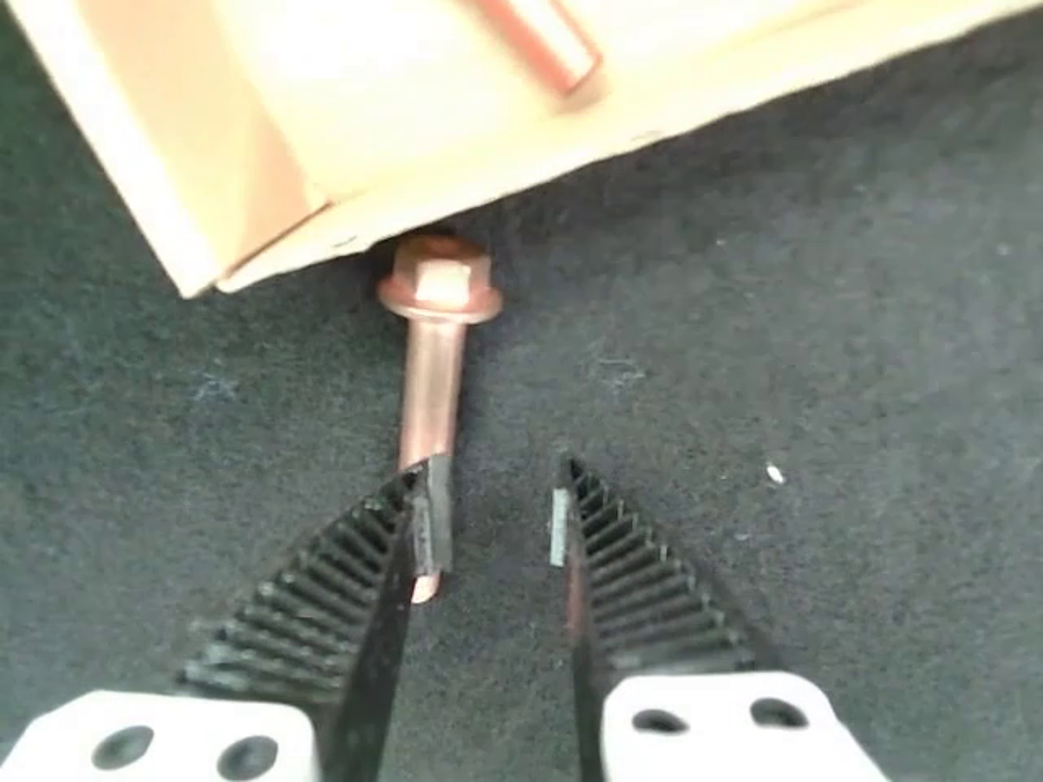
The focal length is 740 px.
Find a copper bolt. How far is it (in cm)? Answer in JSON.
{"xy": [440, 289], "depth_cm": 12.4}
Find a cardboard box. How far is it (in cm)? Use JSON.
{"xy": [385, 126], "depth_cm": 12.3}
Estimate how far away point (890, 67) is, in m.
0.12
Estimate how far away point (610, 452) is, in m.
0.14
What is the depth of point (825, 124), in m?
0.12
